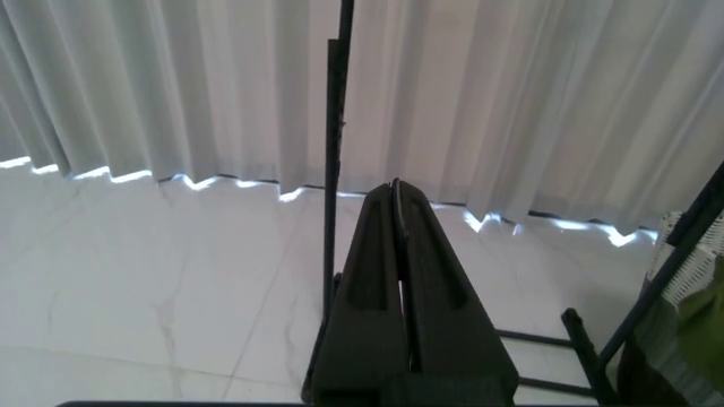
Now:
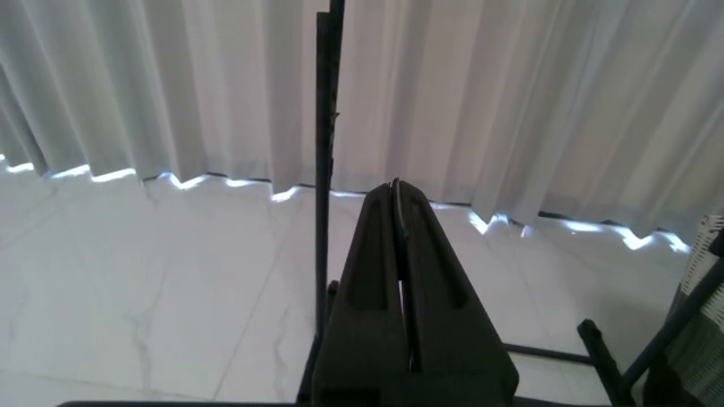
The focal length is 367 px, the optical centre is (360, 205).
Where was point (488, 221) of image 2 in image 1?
[481, 219]
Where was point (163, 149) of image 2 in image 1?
[177, 152]
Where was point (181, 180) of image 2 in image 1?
[194, 181]
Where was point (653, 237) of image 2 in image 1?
[636, 235]
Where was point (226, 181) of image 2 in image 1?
[237, 182]
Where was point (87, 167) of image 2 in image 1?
[107, 169]
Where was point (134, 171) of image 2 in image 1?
[150, 172]
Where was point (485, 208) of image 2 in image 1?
[479, 207]
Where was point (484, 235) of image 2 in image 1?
[478, 233]
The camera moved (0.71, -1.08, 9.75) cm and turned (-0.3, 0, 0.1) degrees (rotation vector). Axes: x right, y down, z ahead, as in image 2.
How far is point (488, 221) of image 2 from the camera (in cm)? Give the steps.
Match in image 1: (481, 219)
Lens distortion: small
Corrected for the turn = (481, 219) rotated by (0.3, 0, -0.1) degrees = (481, 217)
Disparity in x = 481 - 488 = -7 px, too small to triangulate
Depth by eye ≈ 139.0 cm
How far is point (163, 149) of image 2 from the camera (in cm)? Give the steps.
Match in image 1: (177, 152)
Lens distortion: small
Corrected for the turn = (177, 152) rotated by (0.3, 0, -0.1) degrees = (177, 150)
Disparity in x = 177 - 163 = 14 px
Pixels from centre = 177 - 360 = -183 px
Depth = (focal length × move right - pixels from centre × move ahead) / disparity = (367 × 0.71 - (-183) × 9.75) / 14 = (260.57 - (-1784.25)) / 14 = 2044.82 / 14 = 146.1 cm
